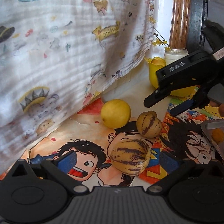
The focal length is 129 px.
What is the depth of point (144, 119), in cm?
22.1
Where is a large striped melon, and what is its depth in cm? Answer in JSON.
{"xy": [130, 157], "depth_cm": 14.6}
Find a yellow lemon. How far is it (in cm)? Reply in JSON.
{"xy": [116, 113], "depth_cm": 22.7}
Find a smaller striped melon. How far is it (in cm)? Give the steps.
Position in the image: (149, 124)
Opposite edges: (141, 113), (156, 137)
Apparent size = √((156 - 141)² + (137 - 113)²) = 28 px
Physical size ≈ 5.0 cm
Distance = focal length × physical size / apparent size = 129 × 5.0 / 28 = 23.0 cm
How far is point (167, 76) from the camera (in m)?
0.157
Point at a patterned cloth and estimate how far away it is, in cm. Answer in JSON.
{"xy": [47, 60], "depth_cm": 10.6}
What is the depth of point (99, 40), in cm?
15.5
